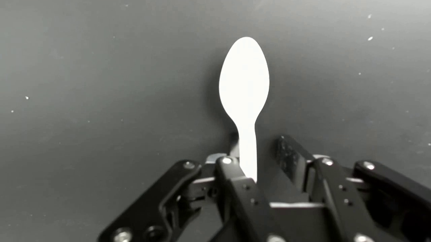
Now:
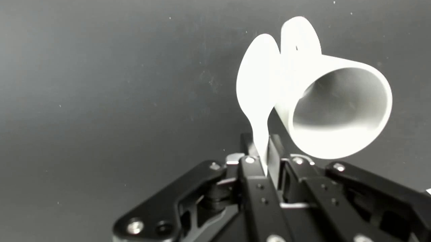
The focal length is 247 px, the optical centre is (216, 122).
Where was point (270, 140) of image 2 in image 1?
moved
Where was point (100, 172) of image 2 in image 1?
out of view
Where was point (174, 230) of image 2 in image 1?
on the gripper
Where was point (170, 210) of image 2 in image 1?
on the gripper
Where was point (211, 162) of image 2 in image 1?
on the gripper
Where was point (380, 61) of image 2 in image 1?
out of view
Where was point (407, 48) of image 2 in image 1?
out of view
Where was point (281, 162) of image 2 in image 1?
on the gripper
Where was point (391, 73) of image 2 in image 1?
out of view
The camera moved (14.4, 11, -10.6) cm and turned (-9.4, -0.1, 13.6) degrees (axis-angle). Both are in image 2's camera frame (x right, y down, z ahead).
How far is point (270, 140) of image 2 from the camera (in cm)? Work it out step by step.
Match in image 1: it moved, so can't triangulate
Depth ~ 16.3 cm
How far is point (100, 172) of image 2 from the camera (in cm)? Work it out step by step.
Match in image 1: out of view, so can't triangulate
Depth ~ 36.7 cm
